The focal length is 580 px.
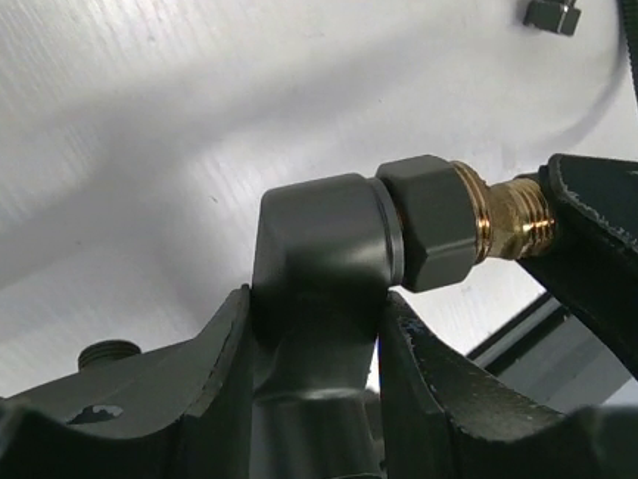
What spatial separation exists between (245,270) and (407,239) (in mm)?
136

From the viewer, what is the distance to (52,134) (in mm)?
193

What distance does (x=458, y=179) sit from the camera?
0.135 m

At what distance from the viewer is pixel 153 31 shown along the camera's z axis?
7.72 inches

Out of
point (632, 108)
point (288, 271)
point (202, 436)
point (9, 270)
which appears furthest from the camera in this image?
point (632, 108)

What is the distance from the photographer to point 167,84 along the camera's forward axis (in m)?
0.205

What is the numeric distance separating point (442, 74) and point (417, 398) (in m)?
0.209

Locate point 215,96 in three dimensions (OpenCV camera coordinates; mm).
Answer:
(-38, -53, 216)

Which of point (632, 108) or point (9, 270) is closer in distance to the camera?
point (9, 270)

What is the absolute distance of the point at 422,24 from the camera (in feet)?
0.814

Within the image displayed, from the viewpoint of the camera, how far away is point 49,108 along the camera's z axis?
189 millimetres

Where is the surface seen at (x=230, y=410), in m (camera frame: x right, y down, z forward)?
(-0.015, 0.029, 0.100)

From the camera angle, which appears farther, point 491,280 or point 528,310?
point 528,310

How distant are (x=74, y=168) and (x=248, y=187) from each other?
67 millimetres

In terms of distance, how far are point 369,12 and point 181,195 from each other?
0.345 feet

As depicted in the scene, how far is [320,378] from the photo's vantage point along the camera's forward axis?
15.0cm

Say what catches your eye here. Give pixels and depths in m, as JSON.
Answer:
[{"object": "T-fitting", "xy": [326, 235], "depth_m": 0.125}]

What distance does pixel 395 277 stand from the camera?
0.131m
